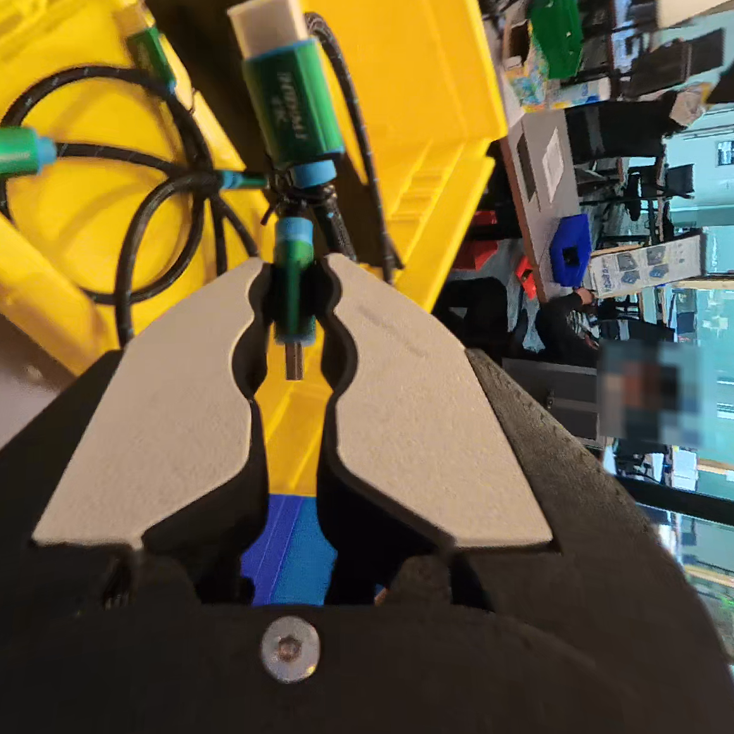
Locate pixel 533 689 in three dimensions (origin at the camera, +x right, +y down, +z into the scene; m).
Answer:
(0.014, 0.029, 0.054)

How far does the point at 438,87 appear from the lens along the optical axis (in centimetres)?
33.4

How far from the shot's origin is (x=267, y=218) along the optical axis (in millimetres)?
288

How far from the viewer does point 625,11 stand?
10.866 ft

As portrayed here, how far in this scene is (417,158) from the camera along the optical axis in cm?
36.0

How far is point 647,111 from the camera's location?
339.5 cm

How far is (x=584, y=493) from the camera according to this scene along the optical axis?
7.7 centimetres

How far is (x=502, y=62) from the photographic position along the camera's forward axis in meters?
1.629

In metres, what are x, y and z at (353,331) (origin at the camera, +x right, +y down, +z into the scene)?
(-0.004, -0.008, 0.099)

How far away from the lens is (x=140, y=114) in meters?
0.227

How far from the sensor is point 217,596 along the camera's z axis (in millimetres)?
239
